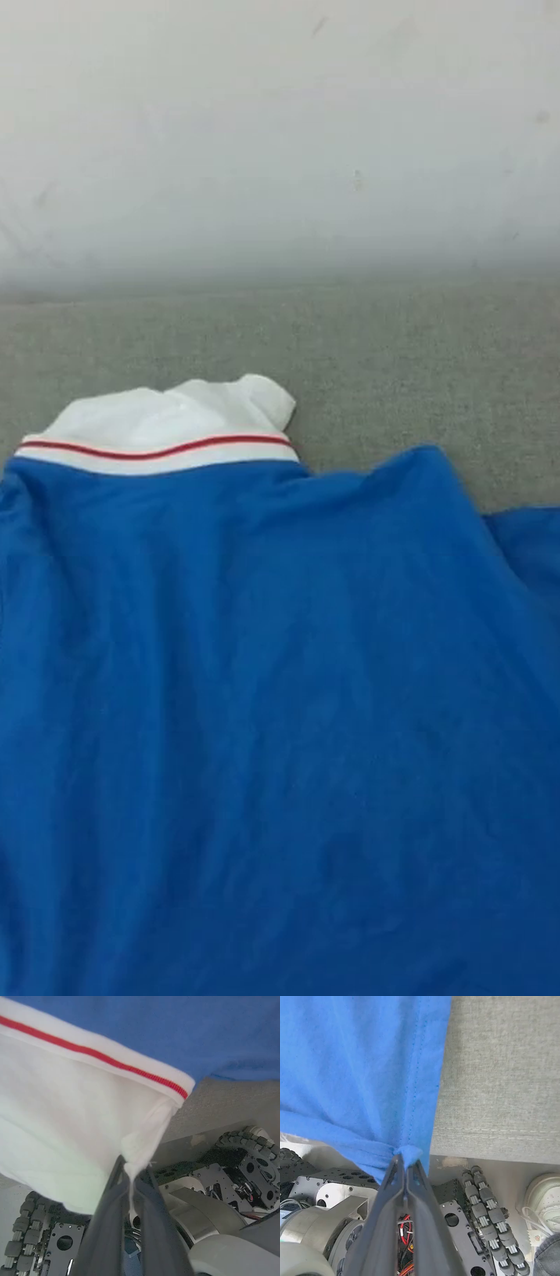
Question: Estimate depth: the garment at pixel <313, 1074>. (in cm)
Answer: 12.1 cm

Question: Next, the distance between the surface at <539, 1072> and the garment at pixel <313, 1074>. (in cm)
Answer: 14.0 cm

Question: Work out how far the surface at <296, 1085> is from the camera's viewpoint. (in cm)
Answer: 12.9 cm

Question: Where along the depth axis is the surface at <444, 1142>, counting from the camera in cm?
Answer: 15.5 cm

Question: the surface at <507, 1116> further than 7 cm from cam
Answer yes or no.
Answer: yes

Question: Does the surface at <450, 1123> appear closer to the camera than the surface at <332, 1201> in this picture? Answer yes or no.
Answer: yes

Question: Let me know the depth of the surface at <340, 1064>. (in cm)
Answer: 12.0 cm

